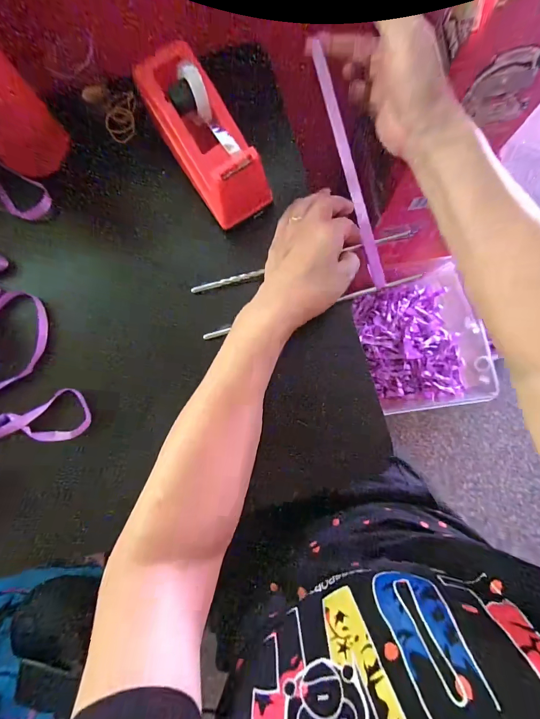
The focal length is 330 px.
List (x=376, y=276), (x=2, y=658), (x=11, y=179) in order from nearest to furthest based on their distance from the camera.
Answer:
(x=376, y=276)
(x=11, y=179)
(x=2, y=658)

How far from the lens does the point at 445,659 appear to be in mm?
187

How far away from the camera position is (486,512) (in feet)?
3.27

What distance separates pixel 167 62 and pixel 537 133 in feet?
5.56

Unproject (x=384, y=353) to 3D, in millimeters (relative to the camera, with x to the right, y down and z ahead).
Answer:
(256, -13, 729)

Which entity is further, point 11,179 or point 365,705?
point 11,179

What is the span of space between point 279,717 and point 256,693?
0.02m

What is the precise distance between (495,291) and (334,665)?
30.8 cm

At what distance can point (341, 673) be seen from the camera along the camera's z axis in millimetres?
215

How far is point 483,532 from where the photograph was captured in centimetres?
99.8

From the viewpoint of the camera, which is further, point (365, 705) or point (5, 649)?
point (5, 649)

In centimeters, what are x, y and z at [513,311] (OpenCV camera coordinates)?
(20.2, -4.0, 27.1)

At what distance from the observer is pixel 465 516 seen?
3.349ft

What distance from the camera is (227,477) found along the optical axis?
10.26 inches

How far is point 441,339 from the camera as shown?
74.1 cm

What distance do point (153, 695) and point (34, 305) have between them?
336mm

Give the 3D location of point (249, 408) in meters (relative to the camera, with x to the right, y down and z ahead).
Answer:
(-0.017, 0.041, 0.269)

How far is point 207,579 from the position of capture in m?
0.25

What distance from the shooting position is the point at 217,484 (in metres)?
0.26

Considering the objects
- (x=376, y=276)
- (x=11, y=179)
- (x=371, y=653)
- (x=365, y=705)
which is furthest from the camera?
(x=11, y=179)

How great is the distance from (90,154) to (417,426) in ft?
3.47

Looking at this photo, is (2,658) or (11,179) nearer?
(11,179)

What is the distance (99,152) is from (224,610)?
0.52 meters
